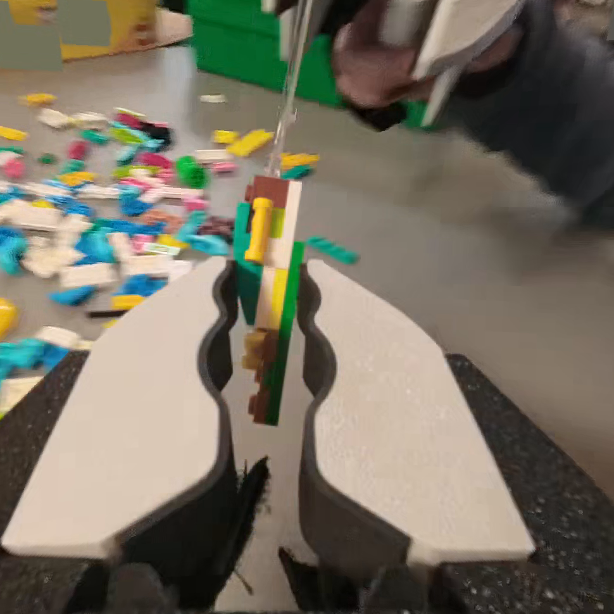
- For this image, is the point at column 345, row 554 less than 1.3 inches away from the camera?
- no
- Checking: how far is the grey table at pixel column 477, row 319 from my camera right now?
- 11.7 inches
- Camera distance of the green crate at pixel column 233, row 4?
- 19.0 inches
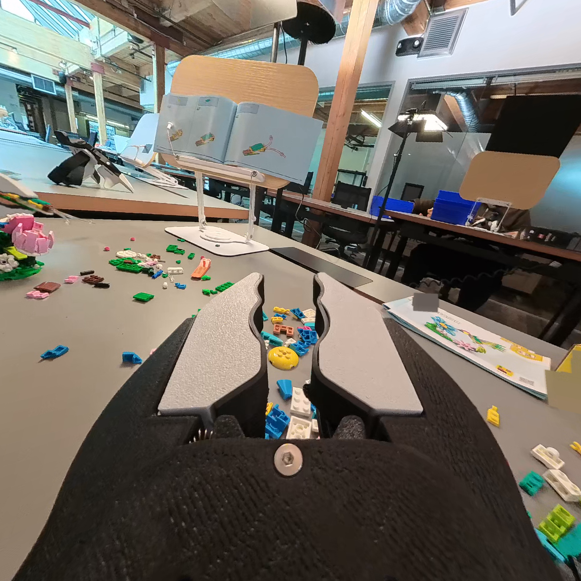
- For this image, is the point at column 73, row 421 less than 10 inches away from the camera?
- yes
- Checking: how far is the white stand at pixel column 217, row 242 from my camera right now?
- 22.7 inches
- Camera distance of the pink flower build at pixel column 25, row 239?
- 10.9 inches
